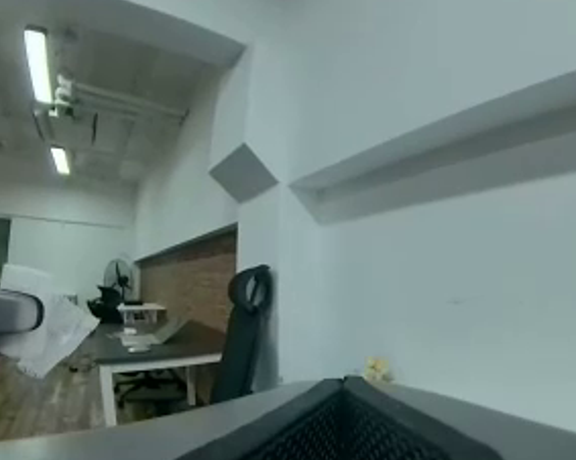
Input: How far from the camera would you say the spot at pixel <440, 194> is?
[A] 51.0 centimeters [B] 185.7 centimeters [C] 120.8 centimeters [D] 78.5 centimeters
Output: D
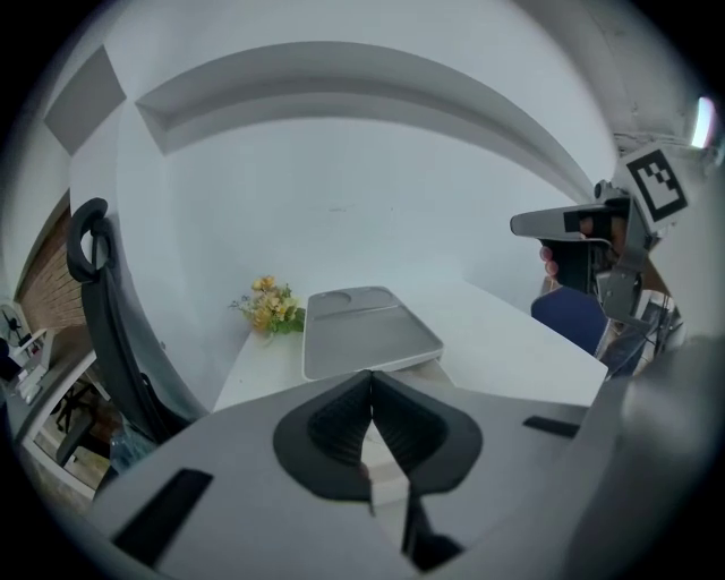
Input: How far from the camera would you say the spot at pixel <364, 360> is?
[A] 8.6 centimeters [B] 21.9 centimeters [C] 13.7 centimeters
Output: B
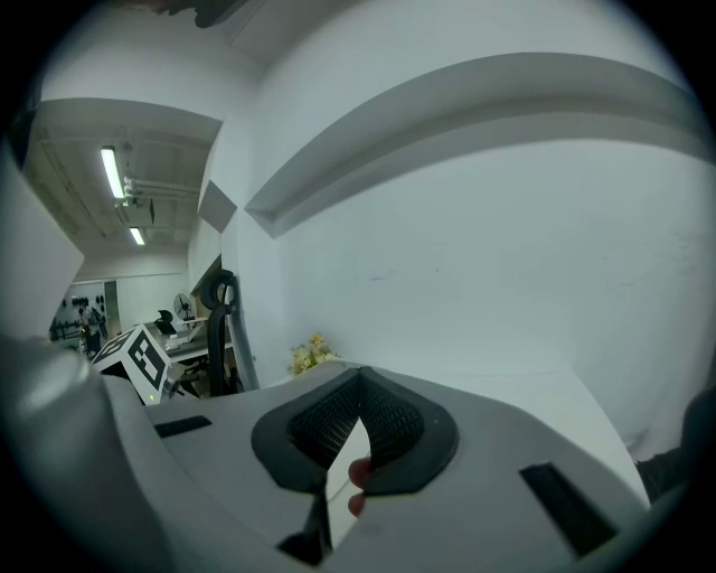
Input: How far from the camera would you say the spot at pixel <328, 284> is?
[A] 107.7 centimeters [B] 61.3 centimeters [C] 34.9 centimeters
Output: B
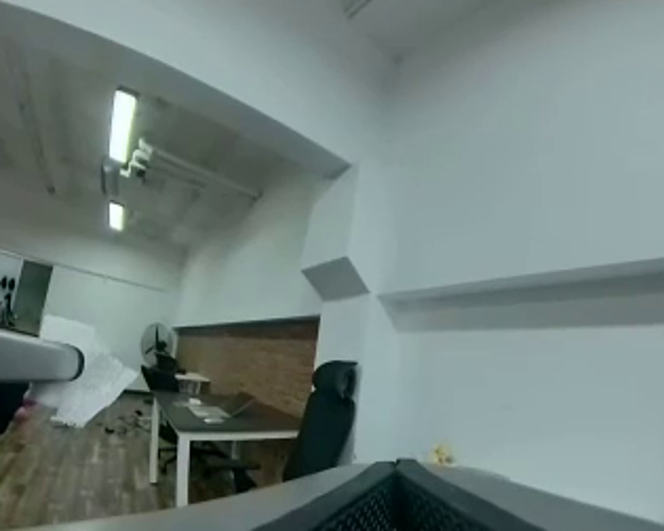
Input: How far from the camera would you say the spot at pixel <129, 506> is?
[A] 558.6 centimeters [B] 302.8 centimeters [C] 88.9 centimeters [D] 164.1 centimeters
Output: D
